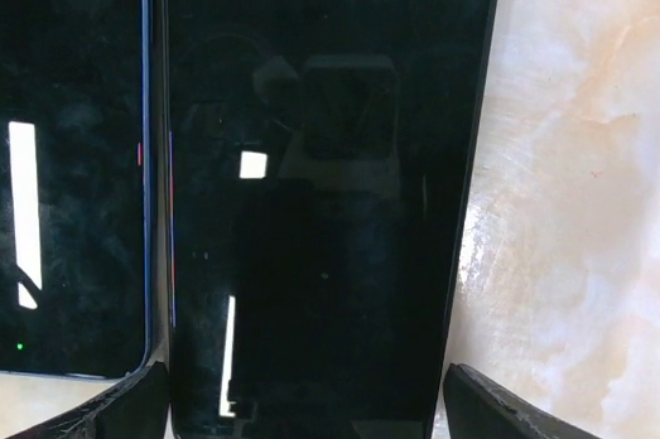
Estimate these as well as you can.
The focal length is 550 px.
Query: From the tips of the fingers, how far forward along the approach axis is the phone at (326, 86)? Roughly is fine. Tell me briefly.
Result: Looking down the gripper's axis, the fingertips are behind the phone at (326, 86) by 4 centimeters.
